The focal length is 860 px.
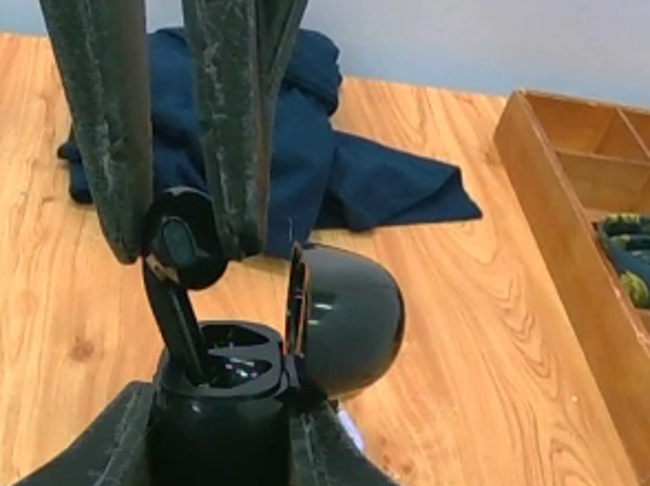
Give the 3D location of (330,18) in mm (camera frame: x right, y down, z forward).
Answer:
(3, -192, 752)

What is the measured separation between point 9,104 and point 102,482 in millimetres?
561

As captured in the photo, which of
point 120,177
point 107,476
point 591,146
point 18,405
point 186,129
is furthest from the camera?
point 591,146

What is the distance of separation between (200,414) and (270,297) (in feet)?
1.283

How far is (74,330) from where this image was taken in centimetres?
45.1

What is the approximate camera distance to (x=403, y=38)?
77.5cm

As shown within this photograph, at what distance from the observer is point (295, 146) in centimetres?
54.2

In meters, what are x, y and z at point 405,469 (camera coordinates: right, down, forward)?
(0.040, 0.115, 0.433)

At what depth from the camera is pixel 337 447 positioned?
0.371 feet

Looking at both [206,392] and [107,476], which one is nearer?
[107,476]

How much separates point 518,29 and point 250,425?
72.6 centimetres

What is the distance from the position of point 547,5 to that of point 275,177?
0.375 meters

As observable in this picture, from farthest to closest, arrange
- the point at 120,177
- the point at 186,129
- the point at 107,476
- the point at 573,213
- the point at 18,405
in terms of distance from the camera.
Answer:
the point at 573,213, the point at 186,129, the point at 18,405, the point at 120,177, the point at 107,476

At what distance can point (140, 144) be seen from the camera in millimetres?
124

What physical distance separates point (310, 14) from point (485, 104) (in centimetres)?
17.2

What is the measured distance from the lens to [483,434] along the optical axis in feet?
1.524

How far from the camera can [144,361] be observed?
0.447 meters

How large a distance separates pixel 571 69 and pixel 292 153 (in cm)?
39.5

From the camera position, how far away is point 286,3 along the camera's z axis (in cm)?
15.0

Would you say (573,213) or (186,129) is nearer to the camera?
(186,129)

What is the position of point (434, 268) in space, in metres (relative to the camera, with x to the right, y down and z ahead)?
(0.071, 0.017, 0.572)

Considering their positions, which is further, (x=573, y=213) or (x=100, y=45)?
(x=573, y=213)

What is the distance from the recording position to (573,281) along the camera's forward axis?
566 mm
